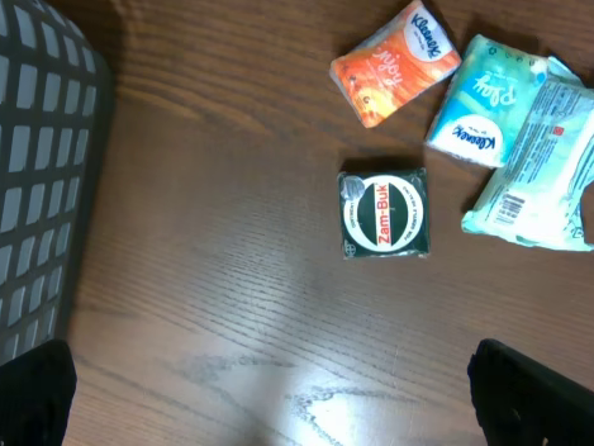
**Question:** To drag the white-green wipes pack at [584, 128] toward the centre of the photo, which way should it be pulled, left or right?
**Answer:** left

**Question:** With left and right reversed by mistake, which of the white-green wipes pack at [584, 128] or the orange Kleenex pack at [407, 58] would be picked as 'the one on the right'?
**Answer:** the orange Kleenex pack

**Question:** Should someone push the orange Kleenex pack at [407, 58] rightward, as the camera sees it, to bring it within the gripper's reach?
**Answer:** no

